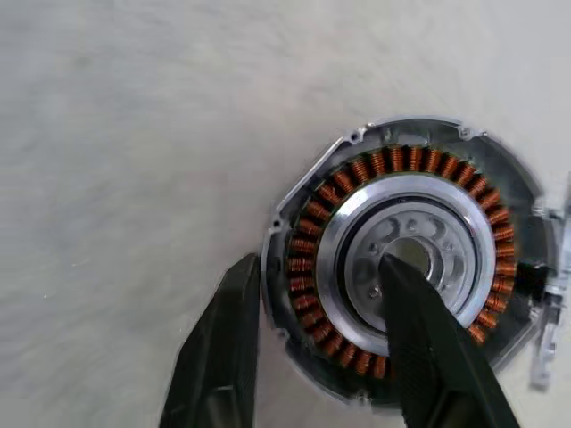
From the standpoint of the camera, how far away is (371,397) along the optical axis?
9.7 centimetres

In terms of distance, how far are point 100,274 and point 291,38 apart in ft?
0.340

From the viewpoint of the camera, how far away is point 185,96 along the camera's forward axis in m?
0.113

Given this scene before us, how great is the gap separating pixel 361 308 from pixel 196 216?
5.8 centimetres

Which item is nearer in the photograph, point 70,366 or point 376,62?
point 70,366

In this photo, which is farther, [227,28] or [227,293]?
[227,28]

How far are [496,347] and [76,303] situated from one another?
129mm

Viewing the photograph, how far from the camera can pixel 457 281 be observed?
10.4 centimetres

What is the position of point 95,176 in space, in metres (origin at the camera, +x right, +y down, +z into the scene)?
(-0.055, -0.011, 0.102)

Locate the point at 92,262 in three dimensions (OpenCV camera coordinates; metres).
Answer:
(-0.054, 0.014, 0.101)

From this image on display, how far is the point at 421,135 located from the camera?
0.105 meters

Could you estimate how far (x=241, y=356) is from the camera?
0.219 feet

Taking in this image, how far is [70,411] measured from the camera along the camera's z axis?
0.312 feet

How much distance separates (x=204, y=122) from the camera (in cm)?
11.5

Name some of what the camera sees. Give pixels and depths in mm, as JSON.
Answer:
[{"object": "motor housing", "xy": [413, 249], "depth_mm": 102}]

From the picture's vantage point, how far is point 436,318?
71mm

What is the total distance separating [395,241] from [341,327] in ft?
0.096

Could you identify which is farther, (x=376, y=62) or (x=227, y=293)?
(x=376, y=62)
